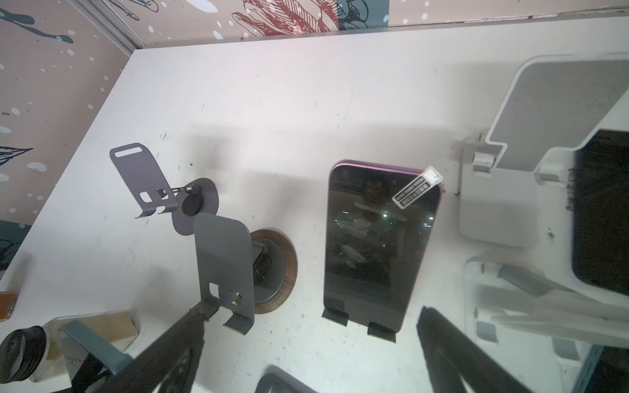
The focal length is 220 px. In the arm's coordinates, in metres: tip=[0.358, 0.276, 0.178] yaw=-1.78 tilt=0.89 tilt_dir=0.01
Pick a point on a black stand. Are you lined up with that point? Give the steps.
Black stand: at (334, 315)
Where the gripper would land if it went straight down: (344, 304)
Gap right in the image ≈ -0.012 m
Gap up in the image ≈ -0.010 m
Image right, in the arm's axes = (cos(yaw), sin(yaw)) = (cos(-1.78), sin(-1.78)) = (-0.208, -0.978)
Image up, in the arm's axes = (-sin(yaw), cos(yaw)) = (0.978, -0.208)
Move = gap right * image right + gap up * image up = -0.012 * (-0.208, -0.978) + (-0.010) * (0.978, -0.208) = (-0.007, 0.014) m
New position = tip + move = (0.358, 0.276) + (-0.007, 0.014) = (0.351, 0.290) m
Distance to move = sqrt((-0.007)^2 + 0.014^2) = 0.016 m
Lined up (within 0.02 m)? 0.016 < 0.02, so yes
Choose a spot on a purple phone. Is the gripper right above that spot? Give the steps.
Purple phone: at (380, 244)
Where the gripper would land if it went straight down: (344, 304)
Gap right in the image ≈ 0.035 m
Gap up in the image ≈ 0.039 m
Image right, in the arm's axes = (cos(yaw), sin(yaw)) = (cos(-1.78), sin(-1.78)) = (-0.208, -0.978)
Image up, in the arm's axes = (-sin(yaw), cos(yaw)) = (0.978, -0.208)
Move = gap right * image right + gap up * image up = 0.035 * (-0.208, -0.978) + 0.039 * (0.978, -0.208) = (0.031, -0.042) m
New position = tip + move = (0.358, 0.276) + (0.031, -0.042) = (0.389, 0.234) m
Distance to move = sqrt(0.031^2 + (-0.042)^2) = 0.052 m
Lined up (within 0.02 m)? 0.052 >= 0.02, so no
